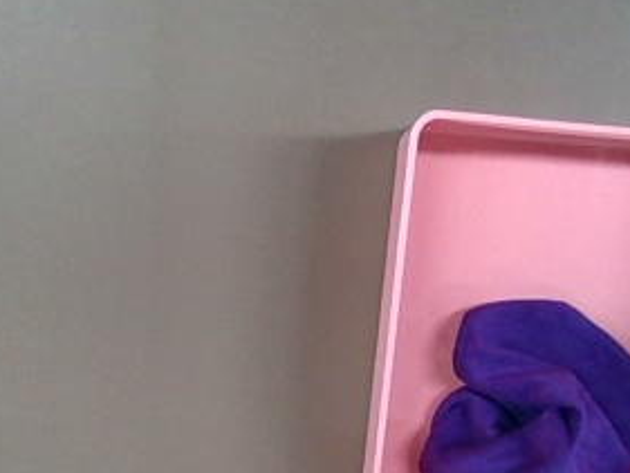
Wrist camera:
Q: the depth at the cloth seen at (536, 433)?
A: 549 millimetres.
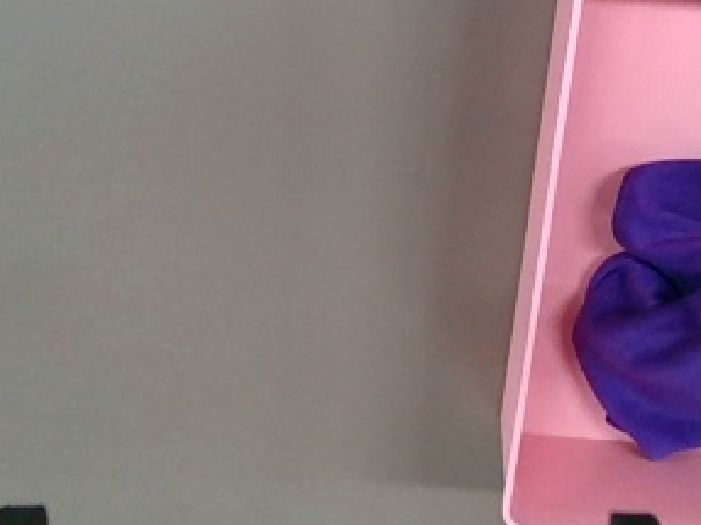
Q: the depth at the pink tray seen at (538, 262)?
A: 494 millimetres.
